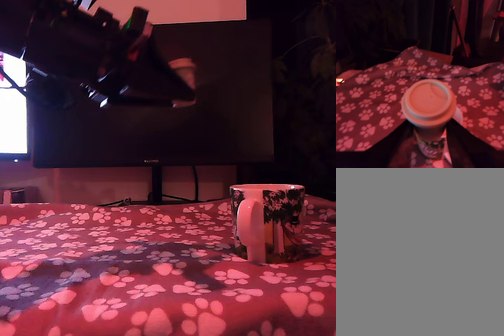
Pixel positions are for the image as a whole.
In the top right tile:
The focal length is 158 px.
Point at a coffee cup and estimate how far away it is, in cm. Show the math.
Pixel: (428, 101)
Opposite edges: (402, 109), (446, 122)
Size in the image = sqrt((446 - 402)^2 + (122 - 109)^2) = 46 px
True size ≈ 2.8 cm
Depth = focal length * true size / size in the image = 158 * 2.8 / 46 = 9.6 cm
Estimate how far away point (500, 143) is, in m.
0.304
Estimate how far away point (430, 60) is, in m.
0.505
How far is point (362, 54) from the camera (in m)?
0.543
